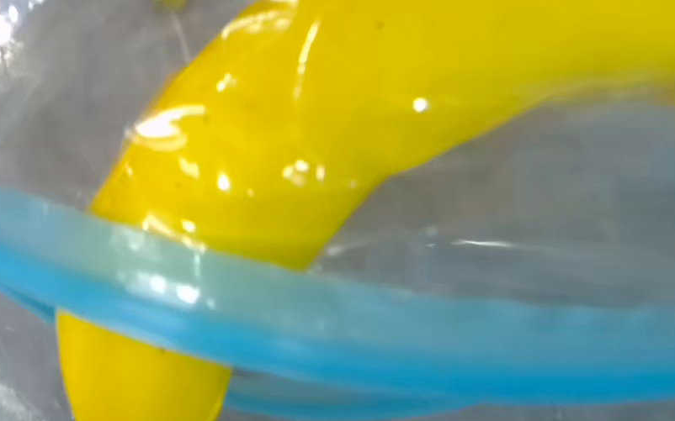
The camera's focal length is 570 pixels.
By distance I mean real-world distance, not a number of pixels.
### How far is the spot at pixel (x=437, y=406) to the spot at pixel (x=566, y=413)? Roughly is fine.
3 centimeters.

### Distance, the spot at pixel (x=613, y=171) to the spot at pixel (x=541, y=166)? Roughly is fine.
2 centimeters.

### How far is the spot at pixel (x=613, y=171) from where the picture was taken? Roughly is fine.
18 centimeters.

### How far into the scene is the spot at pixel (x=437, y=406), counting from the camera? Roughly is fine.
16 centimeters.

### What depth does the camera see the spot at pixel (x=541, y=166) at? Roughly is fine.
18 centimeters.

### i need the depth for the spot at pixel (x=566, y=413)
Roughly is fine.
17 centimeters.

